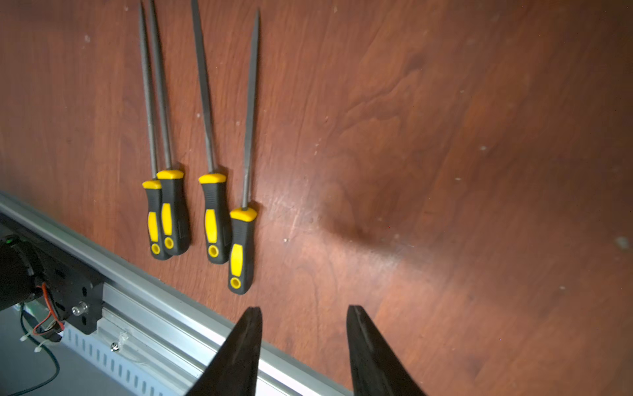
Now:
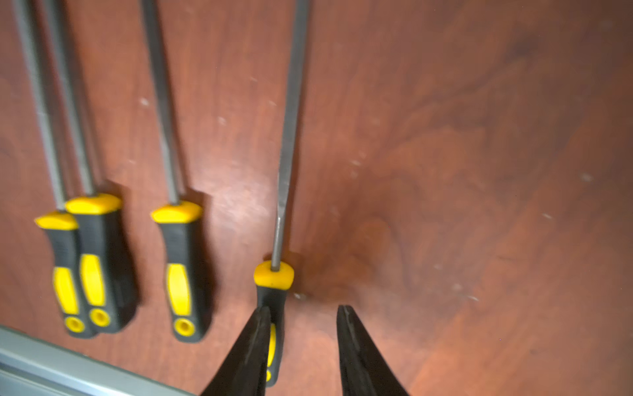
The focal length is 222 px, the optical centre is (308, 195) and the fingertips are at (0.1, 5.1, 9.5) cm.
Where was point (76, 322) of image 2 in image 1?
[157, 247]
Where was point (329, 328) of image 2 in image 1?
[307, 267]
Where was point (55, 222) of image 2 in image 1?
[150, 184]
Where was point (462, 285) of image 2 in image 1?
[400, 235]
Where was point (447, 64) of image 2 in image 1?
[368, 77]
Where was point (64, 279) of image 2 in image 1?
[153, 219]
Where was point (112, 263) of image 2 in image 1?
[177, 210]
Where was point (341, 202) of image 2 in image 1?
[309, 172]
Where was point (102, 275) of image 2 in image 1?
[172, 216]
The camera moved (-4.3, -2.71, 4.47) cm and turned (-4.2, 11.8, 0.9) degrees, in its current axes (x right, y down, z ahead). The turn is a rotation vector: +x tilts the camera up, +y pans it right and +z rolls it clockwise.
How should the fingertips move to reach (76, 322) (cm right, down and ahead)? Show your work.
Same point in image 1: (157, 247)
Lens distortion: small
Corrected for the turn = (157, 247) rotated by (4.2, -11.8, -0.9) degrees = (82, 241)
Parallax in y = 241 − 322 = -81 px
Pixels from centre = 241 − 195 = 46 px
Depth = (focal length × move down − pixels from centre × move ahead) ÷ parallax = (222 × (-2.71) − 46 × 4.47) ÷ (-81) = (-601.62 − 205.62) ÷ (-81) = -807.24 ÷ (-81) = 10.0 cm
Right of the camera ≈ -10.4 cm
Down from the camera ≈ 5.3 cm
Offset = (right, down, depth) − fingertips = (-10.4, 5.3, 10.0) − (0.1, 5.1, 9.5) = (-10.5, 0.2, 0.5) cm
Between the fingers? no
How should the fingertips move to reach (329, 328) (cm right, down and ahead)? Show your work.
Same point in image 1: (307, 267)
Lens distortion: small
Corrected for the turn = (307, 267) rotated by (4.2, -11.8, -0.9) degrees = (262, 251)
Parallax in y = 251 − 328 = -77 px
Pixels from centre = 251 − 195 = 56 px
Depth = (focal length × move down − pixels from centre × move ahead) ÷ parallax = (222 × (-2.71) − 56 × 4.47) ÷ (-77) = (-601.62 − 250.32) ÷ (-77) = -851.94 ÷ (-77) = 11.1 cm
Right of the camera ≈ 1.0 cm
Down from the camera ≈ 6.2 cm
Offset = (right, down, depth) − fingertips = (1.0, 6.2, 11.1) − (0.1, 5.1, 9.5) = (0.9, 1.1, 1.6) cm
Between the fingers? maybe
